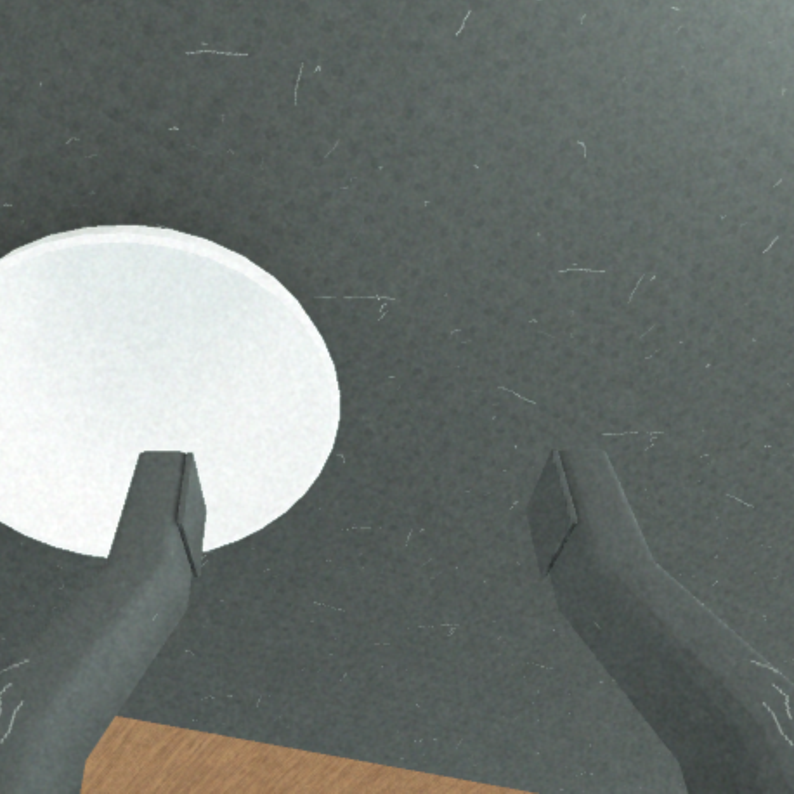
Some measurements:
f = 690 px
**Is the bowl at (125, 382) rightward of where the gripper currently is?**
No

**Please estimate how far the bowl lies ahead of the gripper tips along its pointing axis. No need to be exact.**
13 cm

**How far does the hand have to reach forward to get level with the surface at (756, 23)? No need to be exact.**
19 cm

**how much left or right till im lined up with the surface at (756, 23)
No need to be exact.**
Right 15 cm

